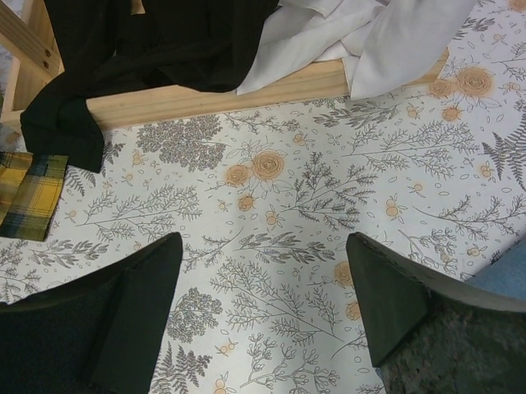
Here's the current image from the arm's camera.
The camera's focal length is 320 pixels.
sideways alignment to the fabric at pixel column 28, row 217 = left: 308 mm
